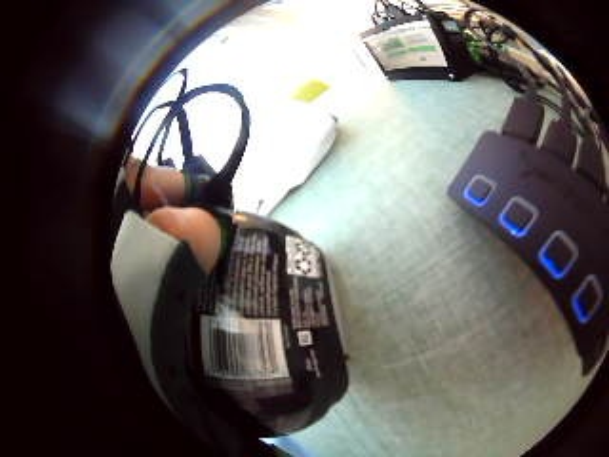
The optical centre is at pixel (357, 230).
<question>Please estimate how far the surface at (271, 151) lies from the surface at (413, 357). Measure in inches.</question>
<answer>Close to 9.3 inches.</answer>
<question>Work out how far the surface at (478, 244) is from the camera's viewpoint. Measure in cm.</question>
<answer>6.4 centimetres, roughly.</answer>
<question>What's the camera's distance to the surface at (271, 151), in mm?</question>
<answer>Close to 159 millimetres.</answer>
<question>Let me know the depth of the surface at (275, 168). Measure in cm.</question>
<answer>Around 16.9 centimetres.</answer>
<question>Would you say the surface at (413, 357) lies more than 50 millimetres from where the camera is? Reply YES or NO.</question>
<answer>YES</answer>
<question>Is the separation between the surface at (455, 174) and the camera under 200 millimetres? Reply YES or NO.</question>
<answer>YES</answer>
